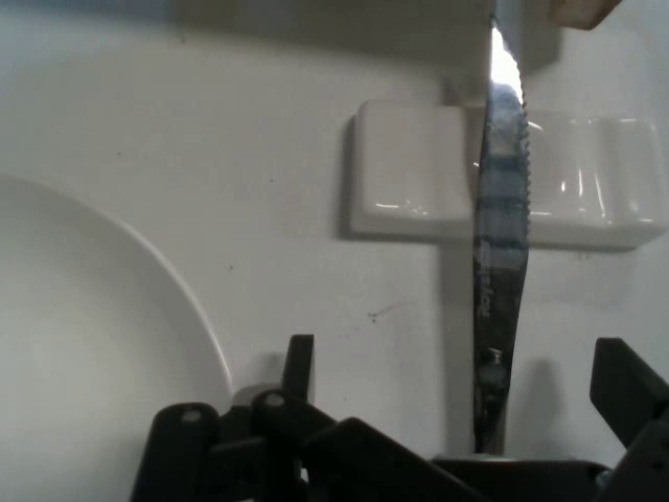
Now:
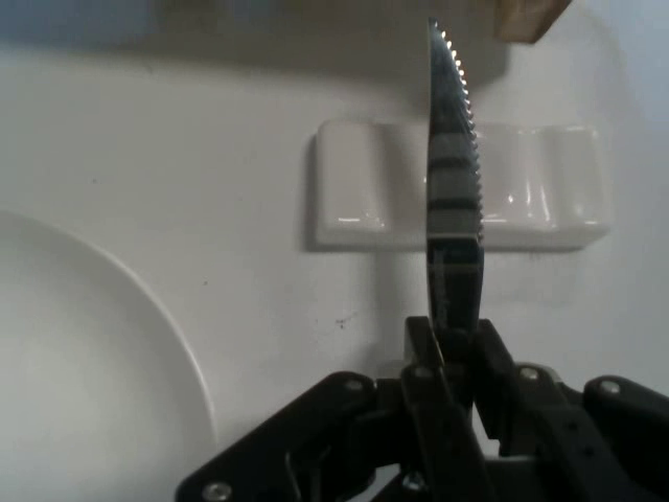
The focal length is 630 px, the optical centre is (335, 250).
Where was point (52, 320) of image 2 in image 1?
[71, 299]
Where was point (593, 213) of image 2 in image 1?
[651, 211]
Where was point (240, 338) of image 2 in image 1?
[267, 327]
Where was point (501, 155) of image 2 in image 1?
[554, 144]
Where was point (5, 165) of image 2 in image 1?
[29, 135]
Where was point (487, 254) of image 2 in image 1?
[533, 252]
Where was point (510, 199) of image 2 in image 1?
[562, 189]
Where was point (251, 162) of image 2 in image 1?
[285, 143]
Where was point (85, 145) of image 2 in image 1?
[112, 118]
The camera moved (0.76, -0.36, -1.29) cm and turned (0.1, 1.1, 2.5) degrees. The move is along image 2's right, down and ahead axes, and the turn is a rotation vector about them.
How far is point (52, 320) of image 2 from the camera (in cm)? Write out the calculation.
Same point in image 1: (71, 299)
Lens distortion: small
With the camera's turn undone = (71, 299) rotated by (-0.1, -1.1, -2.5) degrees = (59, 312)
Parallax in y = 312 - 320 = -8 px, too small to triangulate
Estimated depth ≈ 20.8 cm
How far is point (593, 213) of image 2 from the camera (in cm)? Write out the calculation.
Same point in image 1: (651, 211)
Lens distortion: small
With the camera's turn undone = (651, 211) rotated by (-0.1, -1.1, -2.5) degrees = (634, 199)
Parallax in x = 634 - 593 = 41 px
Pixels from centre = 634 - 335 = 299 px
Depth = (focal length * move right - pixels from centre * move ahead) / parallax = (630 * 0.76 - 299 * (-1.29)) / 41 = (478.8 - (-385.71)) / 41 = 864.51 / 41 = 21.1 cm
